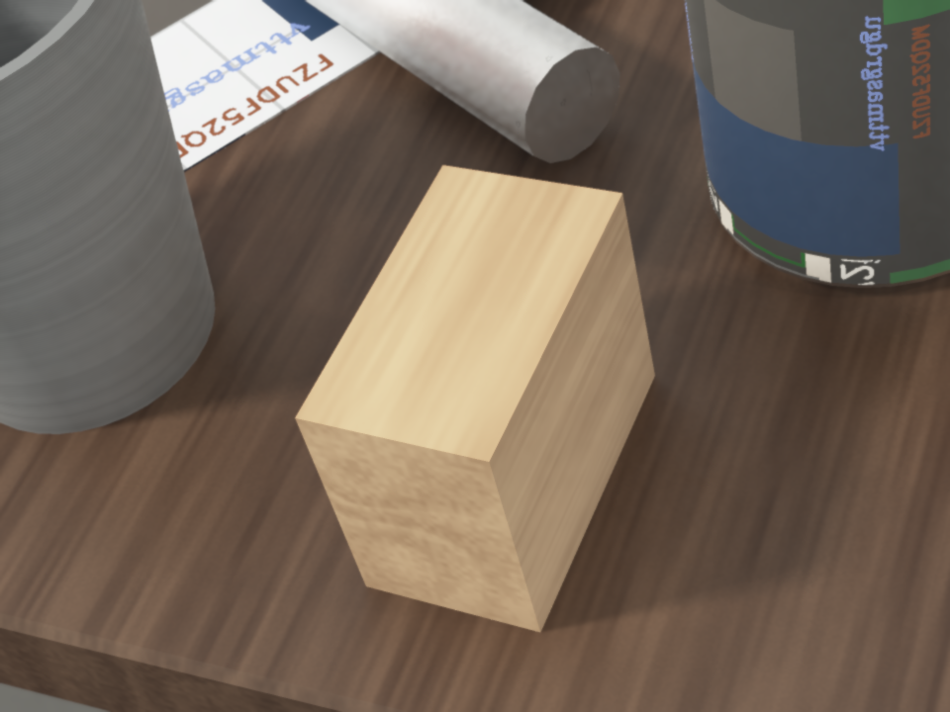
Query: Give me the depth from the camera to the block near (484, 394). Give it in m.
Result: 0.283m
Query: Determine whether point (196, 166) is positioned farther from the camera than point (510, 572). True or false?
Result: true
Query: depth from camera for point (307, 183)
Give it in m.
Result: 0.399m
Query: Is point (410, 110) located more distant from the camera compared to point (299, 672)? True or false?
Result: true
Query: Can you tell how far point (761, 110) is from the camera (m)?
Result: 0.319m
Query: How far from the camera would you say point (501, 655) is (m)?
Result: 0.308m
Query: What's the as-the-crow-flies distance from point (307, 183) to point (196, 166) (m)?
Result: 0.029m
